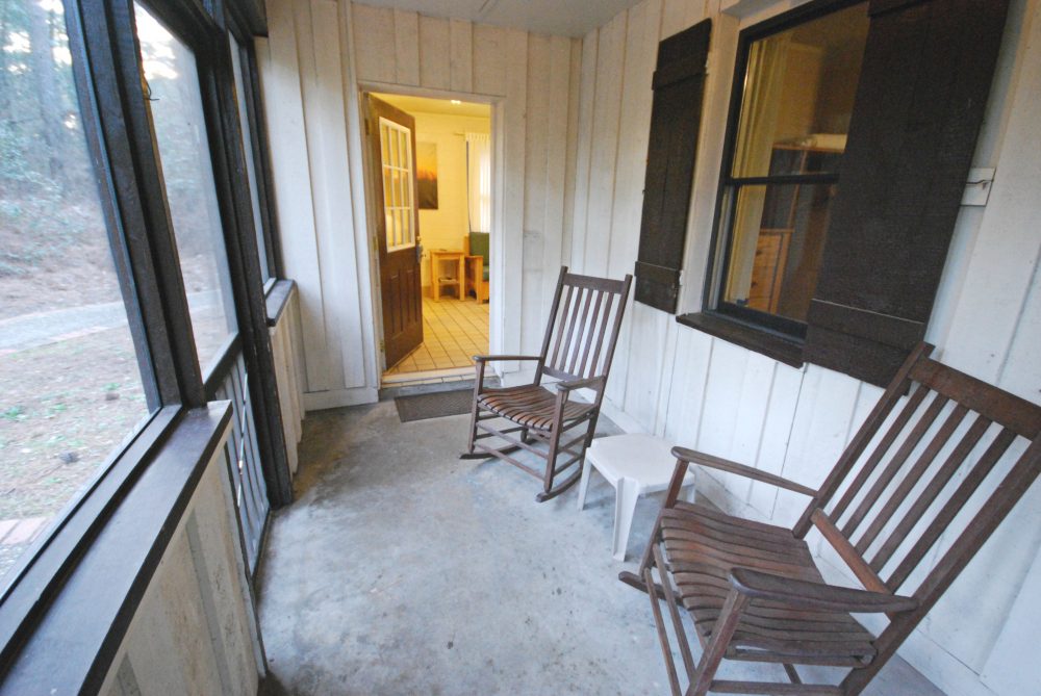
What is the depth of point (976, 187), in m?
1.282
